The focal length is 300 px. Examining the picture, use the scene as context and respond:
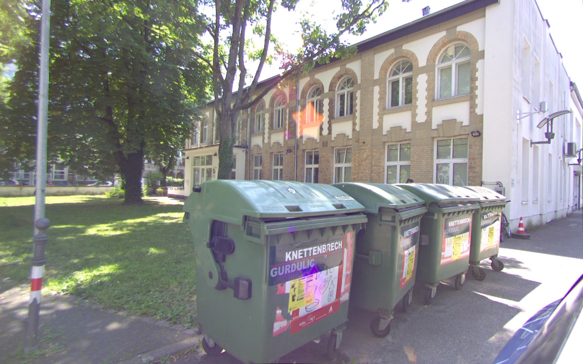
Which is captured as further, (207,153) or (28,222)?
(207,153)

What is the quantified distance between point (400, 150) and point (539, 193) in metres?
6.08

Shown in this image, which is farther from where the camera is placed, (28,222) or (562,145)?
(562,145)

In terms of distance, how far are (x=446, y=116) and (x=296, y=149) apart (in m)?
7.99

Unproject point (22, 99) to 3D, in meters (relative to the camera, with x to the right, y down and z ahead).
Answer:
(-11.64, -3.32, 13.22)

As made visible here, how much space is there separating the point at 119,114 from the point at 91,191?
33.2 ft

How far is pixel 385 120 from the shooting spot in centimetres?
1305

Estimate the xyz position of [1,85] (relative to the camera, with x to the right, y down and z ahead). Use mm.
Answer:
(-13918, -4339, 14670)

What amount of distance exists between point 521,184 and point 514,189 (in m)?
2.34

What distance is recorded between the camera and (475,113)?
34.3 ft

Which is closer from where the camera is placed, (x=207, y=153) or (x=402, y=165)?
(x=402, y=165)

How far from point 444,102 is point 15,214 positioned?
14.6 meters

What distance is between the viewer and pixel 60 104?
44.6 ft

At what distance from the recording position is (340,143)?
14741 mm

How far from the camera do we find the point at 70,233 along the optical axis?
23.0ft

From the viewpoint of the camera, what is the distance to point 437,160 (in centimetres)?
1162

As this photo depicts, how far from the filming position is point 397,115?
12.7 metres

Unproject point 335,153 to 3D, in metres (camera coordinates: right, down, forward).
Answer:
(2.48, -1.22, 15.50)

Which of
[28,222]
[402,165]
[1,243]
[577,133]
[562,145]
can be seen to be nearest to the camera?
[1,243]

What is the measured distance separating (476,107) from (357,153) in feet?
16.7

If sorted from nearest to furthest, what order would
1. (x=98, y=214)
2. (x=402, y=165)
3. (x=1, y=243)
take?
1. (x=1, y=243)
2. (x=98, y=214)
3. (x=402, y=165)

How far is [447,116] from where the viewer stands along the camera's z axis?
11.2 meters

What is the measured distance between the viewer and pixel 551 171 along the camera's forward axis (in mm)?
15272
